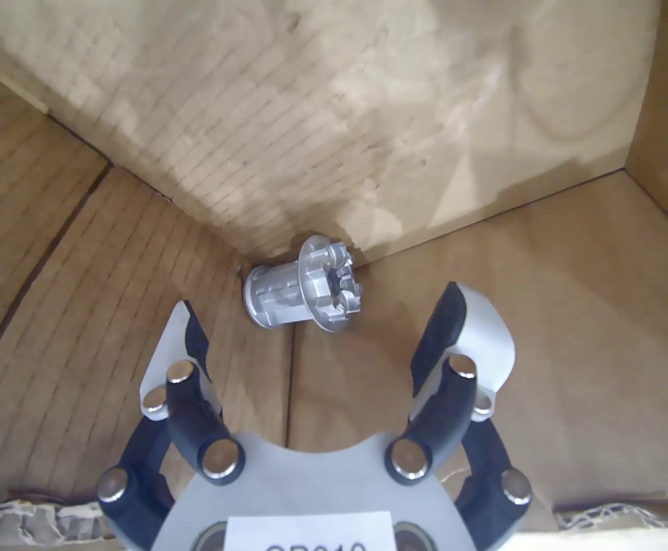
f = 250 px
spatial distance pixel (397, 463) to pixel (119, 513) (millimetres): 73
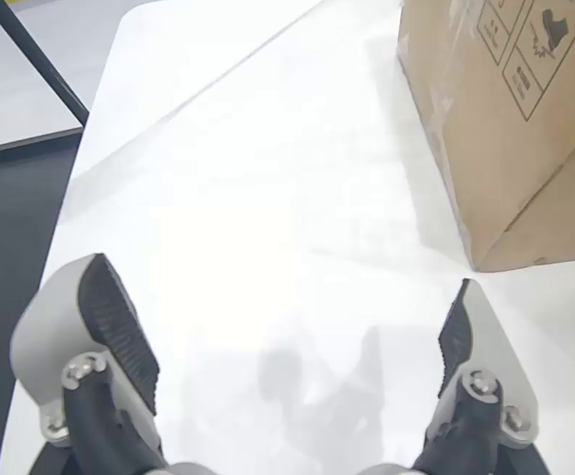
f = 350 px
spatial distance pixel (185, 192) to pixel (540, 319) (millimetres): 275
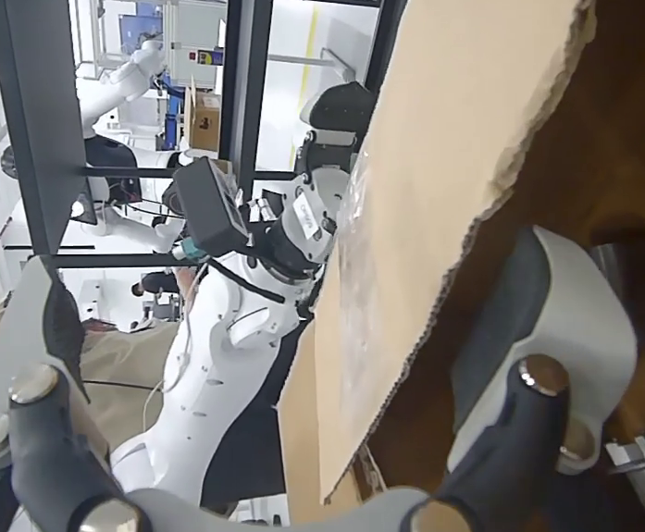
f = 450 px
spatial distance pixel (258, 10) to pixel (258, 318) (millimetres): 419
